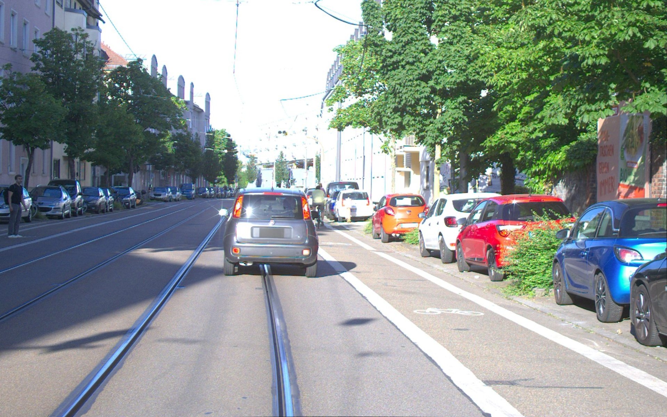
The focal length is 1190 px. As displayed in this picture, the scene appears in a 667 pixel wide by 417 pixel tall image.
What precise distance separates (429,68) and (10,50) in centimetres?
3107

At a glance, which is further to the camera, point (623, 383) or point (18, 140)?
point (18, 140)

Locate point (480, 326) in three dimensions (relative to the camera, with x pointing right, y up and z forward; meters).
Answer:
(1.73, -1.40, 13.77)

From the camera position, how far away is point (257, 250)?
759 inches

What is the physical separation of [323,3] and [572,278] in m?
11.8

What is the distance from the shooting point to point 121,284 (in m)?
17.9

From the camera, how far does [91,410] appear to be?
815cm

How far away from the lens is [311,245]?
19435 mm

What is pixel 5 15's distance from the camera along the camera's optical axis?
55916mm

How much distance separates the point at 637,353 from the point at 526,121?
2336 centimetres

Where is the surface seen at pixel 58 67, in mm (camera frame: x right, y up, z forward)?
(-13831, 6857, 60344)

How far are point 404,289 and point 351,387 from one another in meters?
9.40

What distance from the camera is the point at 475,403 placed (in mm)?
8585

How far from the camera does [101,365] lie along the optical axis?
1011cm

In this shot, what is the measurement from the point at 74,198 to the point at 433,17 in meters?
25.4

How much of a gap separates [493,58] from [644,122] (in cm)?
519

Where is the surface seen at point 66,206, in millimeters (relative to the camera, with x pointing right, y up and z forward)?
(-11543, -96, 51987)

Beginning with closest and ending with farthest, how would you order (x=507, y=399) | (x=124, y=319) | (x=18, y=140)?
(x=507, y=399) < (x=124, y=319) < (x=18, y=140)

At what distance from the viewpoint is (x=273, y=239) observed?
1934 centimetres

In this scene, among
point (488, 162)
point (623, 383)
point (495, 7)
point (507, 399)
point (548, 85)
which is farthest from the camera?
point (488, 162)

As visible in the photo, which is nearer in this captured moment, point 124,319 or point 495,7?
point 124,319

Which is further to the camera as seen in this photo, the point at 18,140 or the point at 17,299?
the point at 18,140

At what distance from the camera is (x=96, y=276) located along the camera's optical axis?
1916cm
